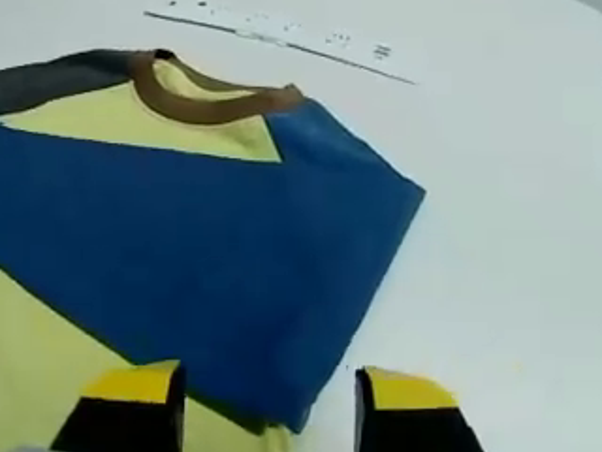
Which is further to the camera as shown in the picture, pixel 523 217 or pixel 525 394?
pixel 523 217

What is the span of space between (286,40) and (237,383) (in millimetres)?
289

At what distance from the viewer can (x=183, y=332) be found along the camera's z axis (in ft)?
0.541

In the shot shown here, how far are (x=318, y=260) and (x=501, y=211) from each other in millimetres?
125

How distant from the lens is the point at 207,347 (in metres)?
0.162

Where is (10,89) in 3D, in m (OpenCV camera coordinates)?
(-0.252, -0.114, 0.262)

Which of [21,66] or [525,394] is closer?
[525,394]

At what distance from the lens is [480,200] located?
23.1 cm

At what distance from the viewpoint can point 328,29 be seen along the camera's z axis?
0.349 m

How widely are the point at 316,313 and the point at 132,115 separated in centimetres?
18.3

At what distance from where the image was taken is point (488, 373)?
16.6 centimetres

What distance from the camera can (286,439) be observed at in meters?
0.143

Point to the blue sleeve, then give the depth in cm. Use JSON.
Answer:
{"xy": [166, 240], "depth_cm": 19.1}

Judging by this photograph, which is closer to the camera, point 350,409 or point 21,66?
point 350,409

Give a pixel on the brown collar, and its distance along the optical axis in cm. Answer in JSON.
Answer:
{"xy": [204, 95], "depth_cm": 25.9}

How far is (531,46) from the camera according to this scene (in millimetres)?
390

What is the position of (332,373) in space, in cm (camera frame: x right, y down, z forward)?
(1.4, 6.2, 15.9)

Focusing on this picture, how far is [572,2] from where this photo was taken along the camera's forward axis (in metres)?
0.574

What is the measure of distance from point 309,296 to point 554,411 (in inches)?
5.55
